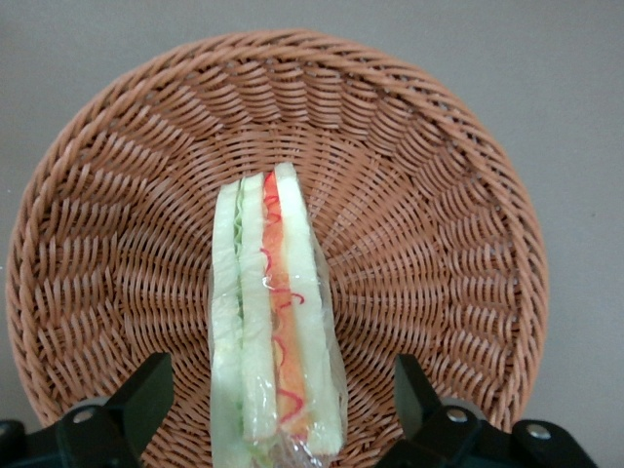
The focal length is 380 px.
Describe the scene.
A wrapped sandwich with white bread lies in a round, brown woven basket on a plain grey surface. Two black gripper fingers reach in from the bottom corners of the view.
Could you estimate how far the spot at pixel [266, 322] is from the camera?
Around 15.8 centimetres
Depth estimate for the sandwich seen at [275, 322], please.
Around 15.8 centimetres
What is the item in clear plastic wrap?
It is a sandwich made with white bread.
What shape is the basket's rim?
The basket's rim is round.
